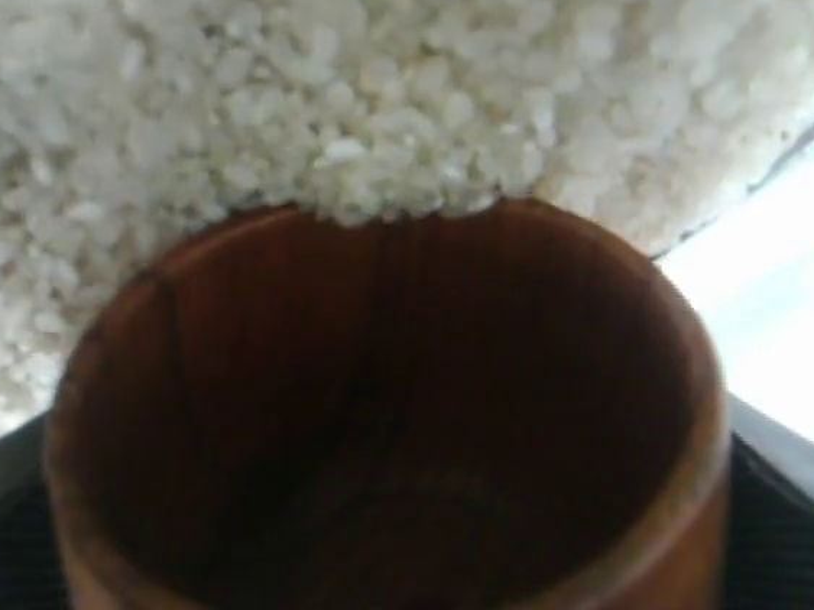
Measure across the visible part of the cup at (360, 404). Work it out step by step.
Actual size ≈ 7.4 cm
Endpoints: (54, 404), (725, 404)
Apparent size = 725 − 54 = 671 px
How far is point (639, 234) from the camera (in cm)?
11.0
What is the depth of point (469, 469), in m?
0.113
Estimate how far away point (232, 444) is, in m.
0.101
